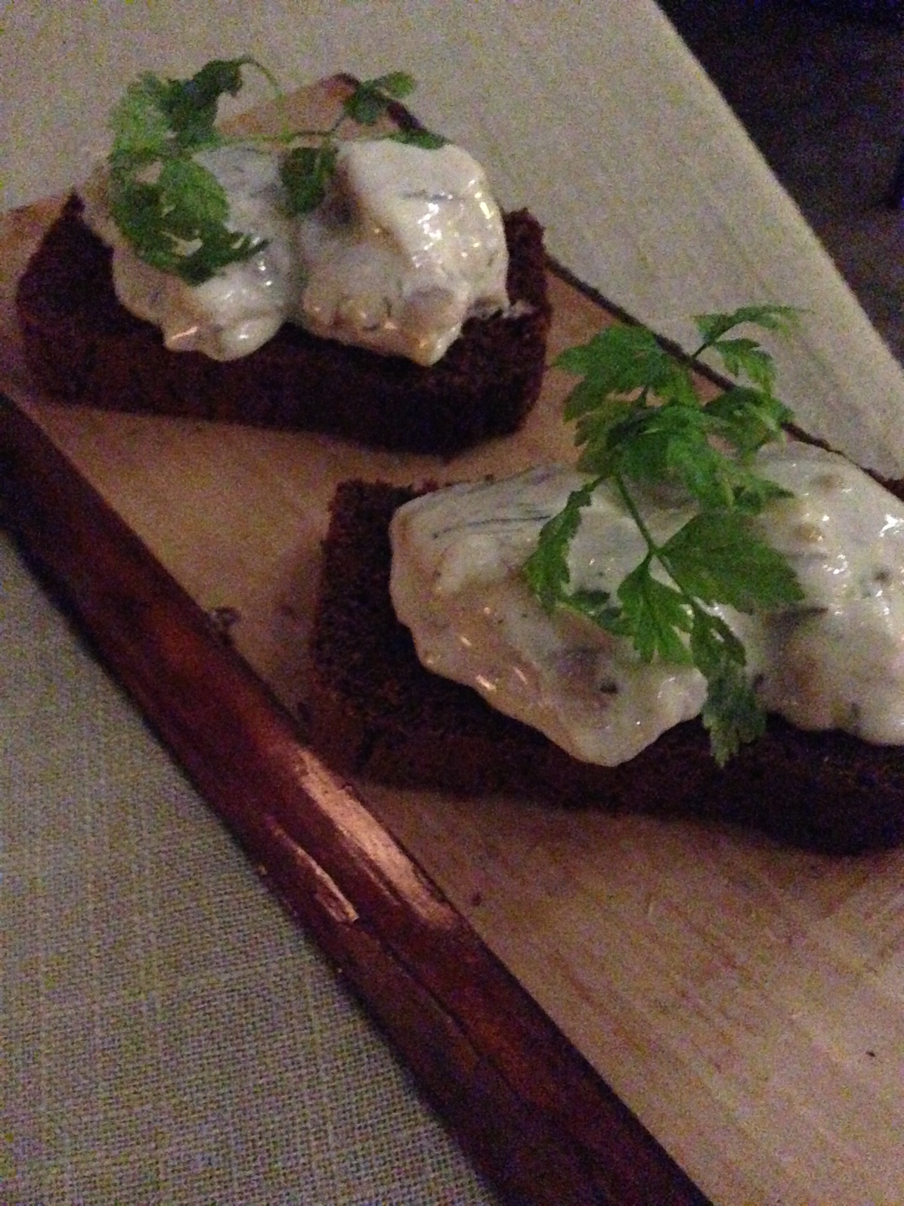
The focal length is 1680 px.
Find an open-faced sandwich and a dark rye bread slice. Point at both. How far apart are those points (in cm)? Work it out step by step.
Open-faced sandwich: pixel (288, 276), depth ≈ 29.3 cm
Dark rye bread slice: pixel (291, 360), depth ≈ 29.6 cm
Gap in the image plane ≈ 1.4 cm
Depth gap = 29.6 - 29.3 = 0.3 cm
Straight-line distance = √(gap in the image plane² + depth gap²) = √(1.4² + 0.3²) = 1.4 cm
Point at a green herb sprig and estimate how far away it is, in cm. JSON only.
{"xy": [708, 472], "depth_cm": 23.4}
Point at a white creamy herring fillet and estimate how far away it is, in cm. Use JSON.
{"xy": [333, 255], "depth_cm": 28.8}
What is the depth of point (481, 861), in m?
0.257
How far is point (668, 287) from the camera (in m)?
0.370
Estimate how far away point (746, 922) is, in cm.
25.3
